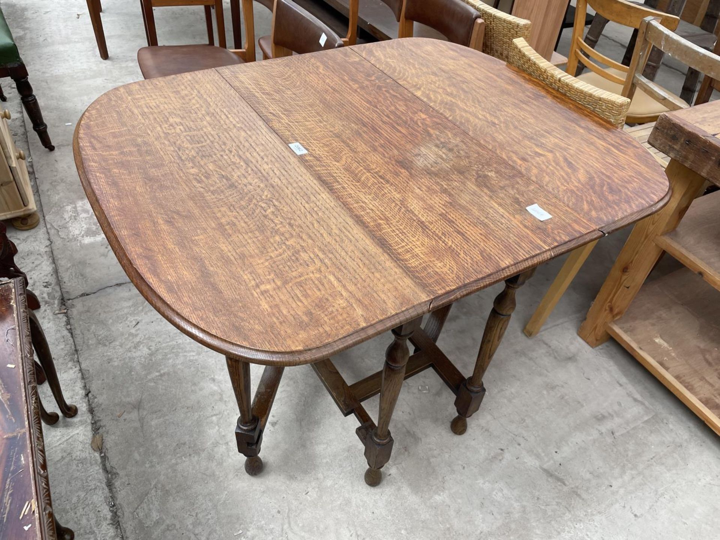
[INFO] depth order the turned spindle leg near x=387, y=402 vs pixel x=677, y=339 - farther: Pixel x=677, y=339
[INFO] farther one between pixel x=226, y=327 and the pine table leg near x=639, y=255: The pine table leg near x=639, y=255
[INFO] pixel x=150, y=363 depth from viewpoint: 2.27m
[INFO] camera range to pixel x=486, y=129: 1.84m
